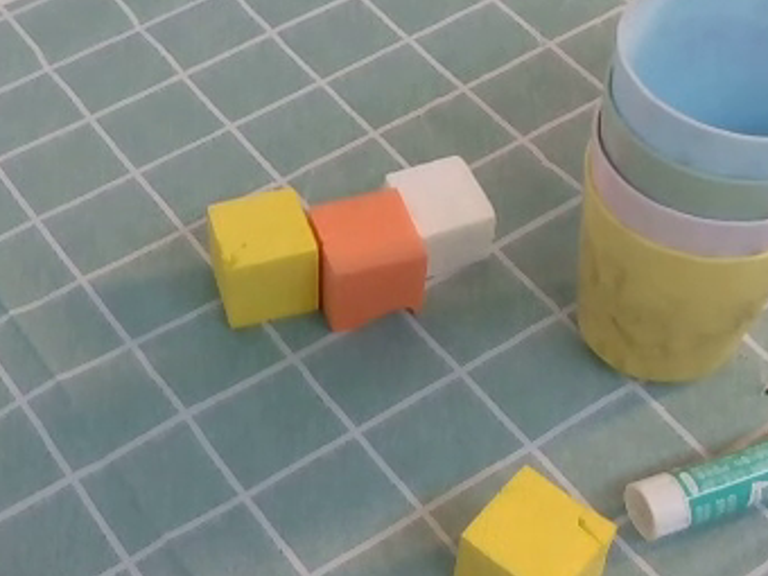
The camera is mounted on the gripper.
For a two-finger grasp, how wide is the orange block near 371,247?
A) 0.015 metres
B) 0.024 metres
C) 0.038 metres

C

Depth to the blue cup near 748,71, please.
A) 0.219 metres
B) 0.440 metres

B

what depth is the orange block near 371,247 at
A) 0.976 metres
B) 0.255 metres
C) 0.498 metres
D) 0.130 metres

C

